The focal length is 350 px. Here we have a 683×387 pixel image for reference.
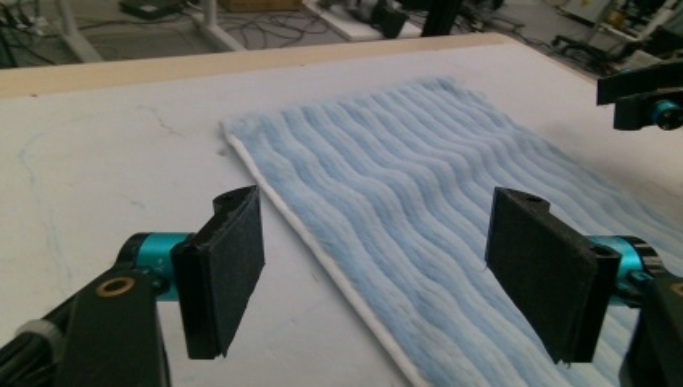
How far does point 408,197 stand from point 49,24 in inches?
74.37

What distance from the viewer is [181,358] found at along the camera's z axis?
129 mm

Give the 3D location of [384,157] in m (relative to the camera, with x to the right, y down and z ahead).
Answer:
(0.030, -0.026, 0.250)

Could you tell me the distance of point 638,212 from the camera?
271mm

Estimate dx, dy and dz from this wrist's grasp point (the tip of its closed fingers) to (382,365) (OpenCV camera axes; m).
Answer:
(0.007, 0.063, 0.030)

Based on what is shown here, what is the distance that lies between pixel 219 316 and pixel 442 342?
11.8 centimetres

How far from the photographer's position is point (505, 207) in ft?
0.305

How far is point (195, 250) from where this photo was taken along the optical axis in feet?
0.219

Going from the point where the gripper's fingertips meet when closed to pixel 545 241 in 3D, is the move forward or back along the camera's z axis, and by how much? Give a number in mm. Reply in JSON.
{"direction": "back", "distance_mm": 36}

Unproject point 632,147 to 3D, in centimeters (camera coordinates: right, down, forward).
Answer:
(30.0, -4.7, 35.7)

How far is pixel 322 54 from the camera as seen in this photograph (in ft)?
1.174

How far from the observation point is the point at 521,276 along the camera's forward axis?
85 mm

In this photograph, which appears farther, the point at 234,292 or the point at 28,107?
the point at 28,107

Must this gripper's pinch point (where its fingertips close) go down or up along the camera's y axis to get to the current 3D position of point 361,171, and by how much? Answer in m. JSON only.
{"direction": "up", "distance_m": 0.022}

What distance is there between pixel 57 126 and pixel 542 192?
32.5 cm

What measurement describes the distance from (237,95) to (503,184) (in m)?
0.211

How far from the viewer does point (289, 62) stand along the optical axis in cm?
32.8

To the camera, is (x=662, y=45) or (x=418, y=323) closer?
(x=418, y=323)

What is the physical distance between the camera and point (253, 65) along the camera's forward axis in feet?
1.012

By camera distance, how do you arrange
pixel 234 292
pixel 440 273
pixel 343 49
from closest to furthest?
pixel 234 292 → pixel 440 273 → pixel 343 49

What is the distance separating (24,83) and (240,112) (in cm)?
13.5

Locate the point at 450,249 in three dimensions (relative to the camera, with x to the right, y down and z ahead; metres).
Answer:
(0.062, 0.032, 0.199)

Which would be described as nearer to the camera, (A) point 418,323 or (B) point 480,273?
(A) point 418,323

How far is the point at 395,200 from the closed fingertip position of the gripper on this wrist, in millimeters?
108

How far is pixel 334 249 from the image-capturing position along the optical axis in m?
0.181

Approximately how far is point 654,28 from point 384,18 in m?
2.396

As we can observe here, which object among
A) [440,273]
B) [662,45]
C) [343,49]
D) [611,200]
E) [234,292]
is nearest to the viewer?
[234,292]
